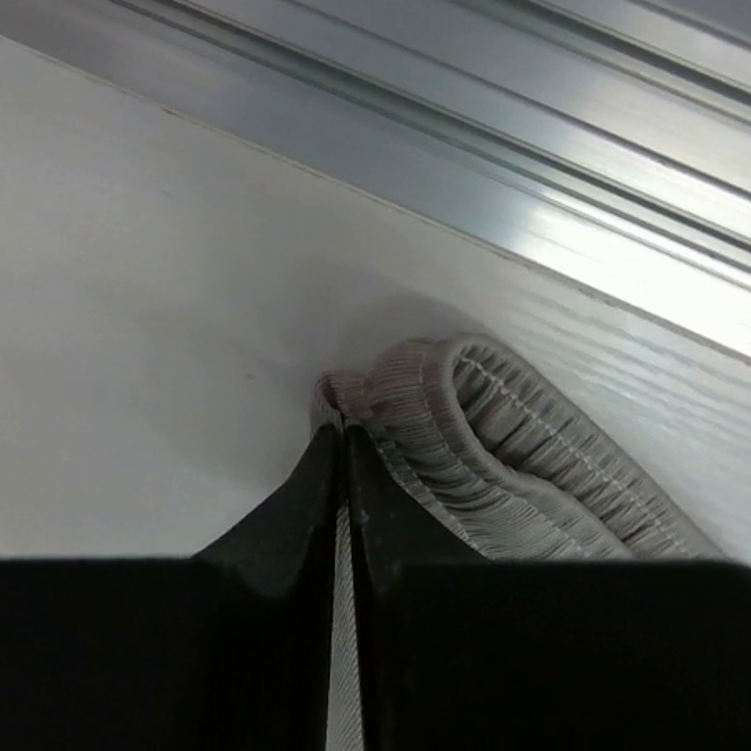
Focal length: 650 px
Distance from the claw tips to the elastic waistband at pixel (518, 428) is estimated at 0.04 meters.
